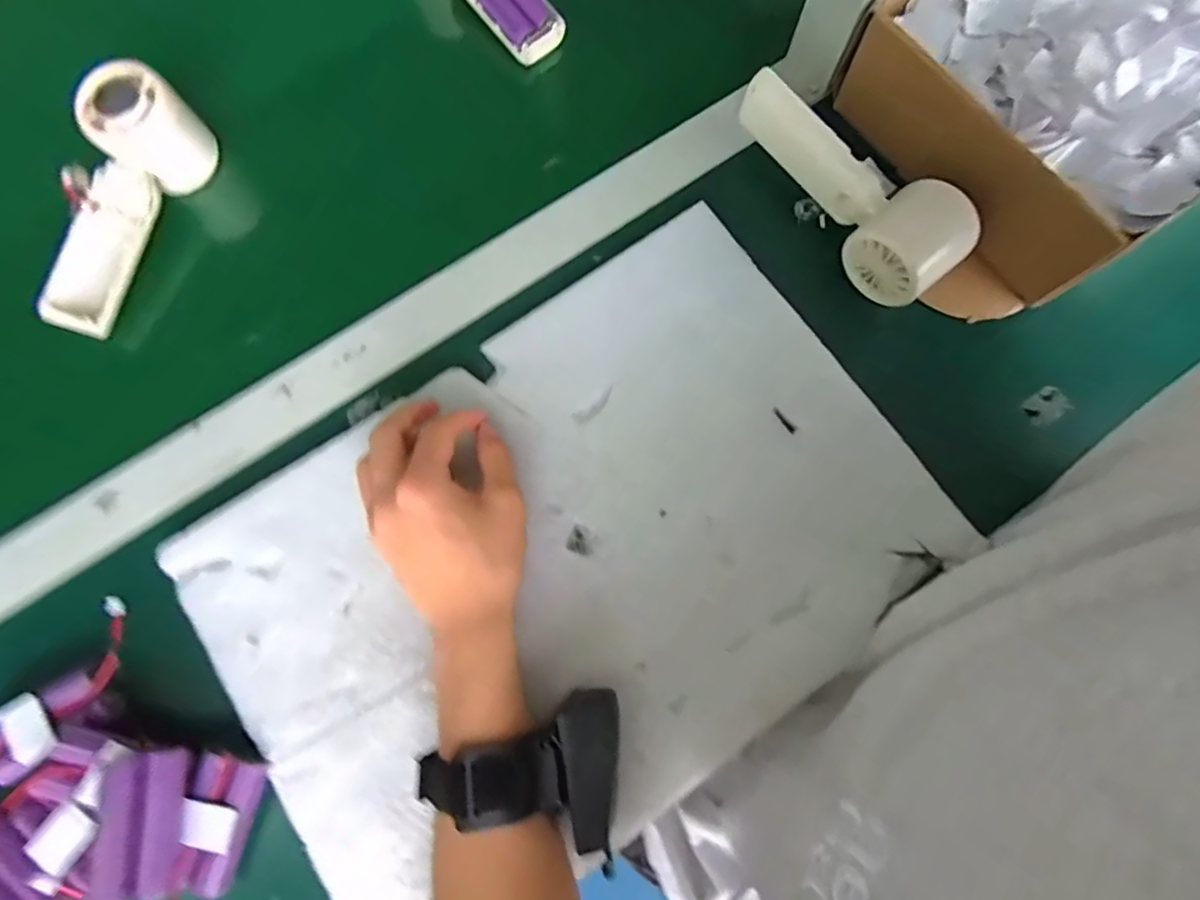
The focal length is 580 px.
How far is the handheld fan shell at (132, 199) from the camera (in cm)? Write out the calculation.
Edges: (150, 67), (100, 340)
Real size ≈ 18.4 cm
Size in the image = √((150 - 100)² + (340 - 67)²) = 278 px
Depth = focal length × real size / size in the image = 580 × 18.4 / 278 = 38.4 cm
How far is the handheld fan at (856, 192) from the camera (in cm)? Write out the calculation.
Edges: (739, 108), (970, 254)
Real size ≈ 17.1 cm
Size in the image = √((970 - 739)² + (254 - 108)²) = 273 px
Depth = focal length × real size / size in the image = 580 × 17.1 / 273 = 36.3 cm
